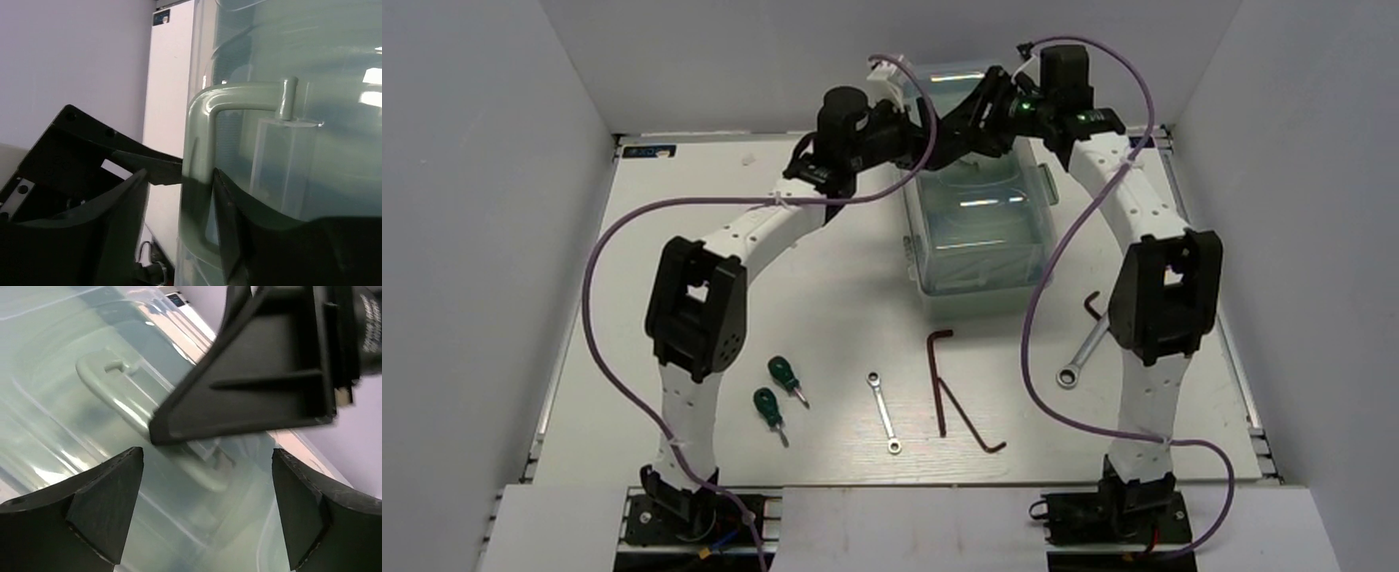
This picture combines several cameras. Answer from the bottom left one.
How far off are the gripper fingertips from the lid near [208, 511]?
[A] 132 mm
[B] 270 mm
[A] 132 mm
